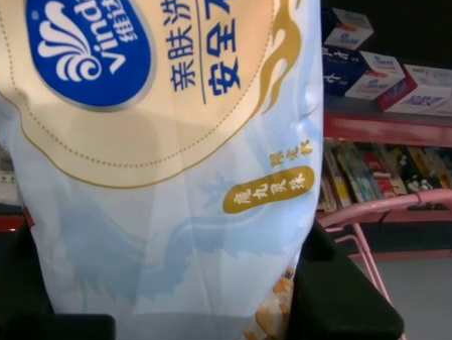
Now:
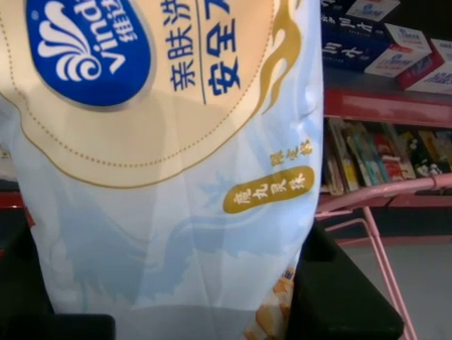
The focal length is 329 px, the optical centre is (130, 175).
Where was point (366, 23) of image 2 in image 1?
[343, 51]
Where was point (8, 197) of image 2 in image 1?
[6, 220]
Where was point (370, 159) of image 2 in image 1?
[362, 176]
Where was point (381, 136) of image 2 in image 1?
[370, 153]
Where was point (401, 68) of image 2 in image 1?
[378, 91]
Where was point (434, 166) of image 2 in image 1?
[424, 182]
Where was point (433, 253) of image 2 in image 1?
[432, 268]
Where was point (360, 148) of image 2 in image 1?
[351, 165]
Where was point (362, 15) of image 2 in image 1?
[340, 43]
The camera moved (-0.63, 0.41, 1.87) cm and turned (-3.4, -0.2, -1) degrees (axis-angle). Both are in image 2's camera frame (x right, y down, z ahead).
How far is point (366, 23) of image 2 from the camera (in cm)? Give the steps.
In image 1: (343, 51)
Lens distortion: too large to triangulate
Estimated depth ~ 41.6 cm
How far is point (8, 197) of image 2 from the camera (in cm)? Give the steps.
In image 1: (6, 220)
Lens distortion: small
Without the rotation = (6, 220) rotated by (3.4, 0.2, 1) degrees = (7, 198)
Disparity in x = 7 - 8 = -1 px, too small to triangulate
Estimated depth ~ 70.2 cm
